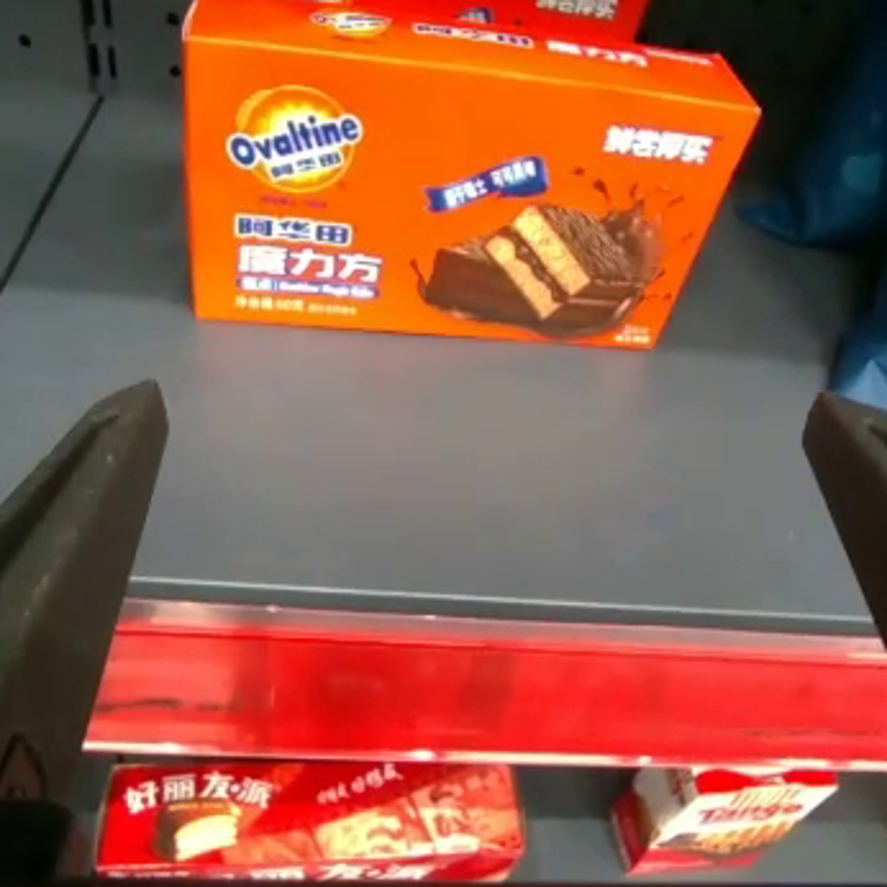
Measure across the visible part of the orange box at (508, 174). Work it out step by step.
Real span ≈ 17.7 cm
Edges: (187, 153), (724, 189)
Apparent span = √((724 - 187)² + (189 - 153)²) = 538 px
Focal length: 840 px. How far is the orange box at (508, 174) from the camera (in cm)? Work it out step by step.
Distance = focal length · real span / apparent span = 840 · 17.7 / 538 = 27.6 cm
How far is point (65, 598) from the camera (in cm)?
8.7
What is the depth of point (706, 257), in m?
0.394
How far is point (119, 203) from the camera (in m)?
0.348
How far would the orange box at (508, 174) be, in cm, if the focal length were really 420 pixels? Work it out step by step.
Distance = focal length · real span / apparent span = 420 · 17.7 / 538 = 13.8 cm
